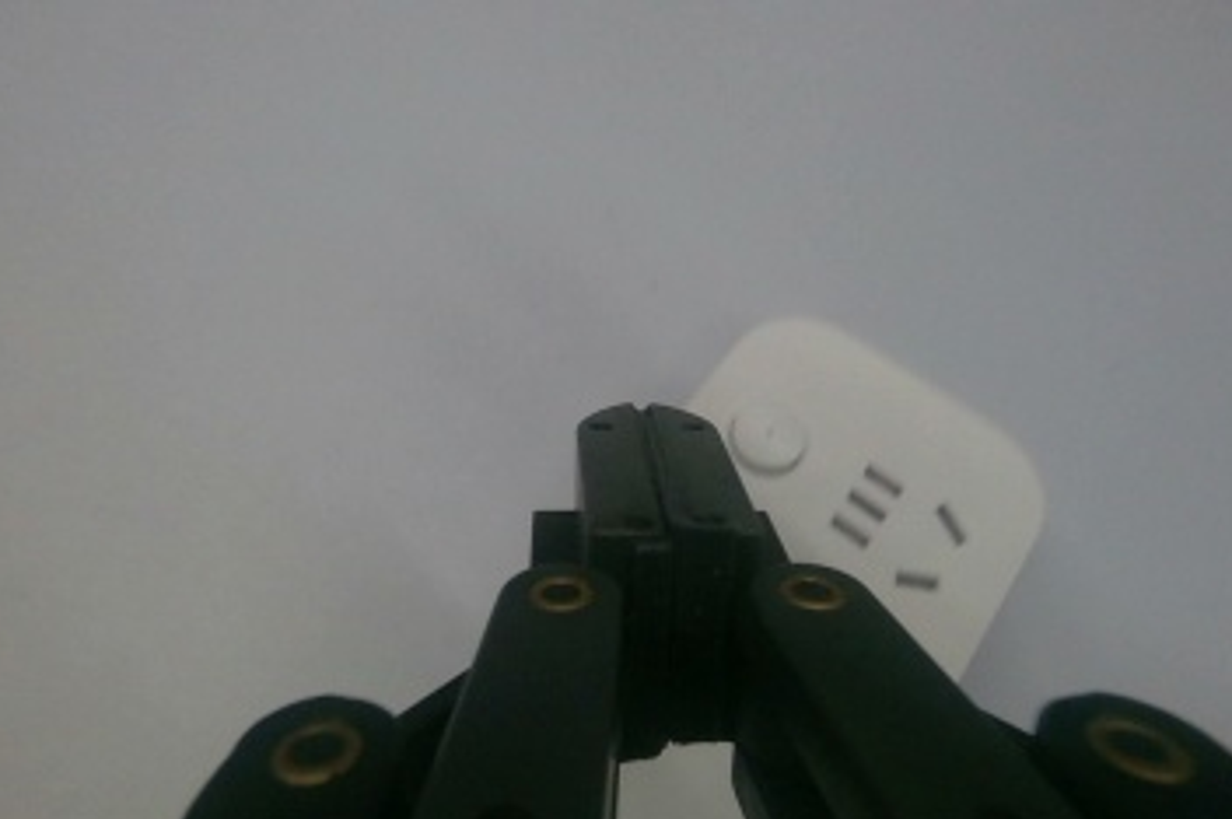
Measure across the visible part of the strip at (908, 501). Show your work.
Physical size ~ 6.5 cm
Edges: (722, 362), (1013, 580)
Apparent size = sqrt((1013 - 722)**2 + (580 - 362)**2) = 364 px
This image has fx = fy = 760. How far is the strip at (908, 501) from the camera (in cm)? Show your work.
Distance = focal length * physical size / apparent size = 760 * 6.5 / 364 = 13.6 cm
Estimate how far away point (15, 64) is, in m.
0.228
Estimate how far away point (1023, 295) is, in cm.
20.0
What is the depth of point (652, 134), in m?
0.221
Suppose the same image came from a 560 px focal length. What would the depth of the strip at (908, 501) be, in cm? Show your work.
Distance = focal length * physical size / apparent size = 560 * 6.5 / 364 = 10.0 cm
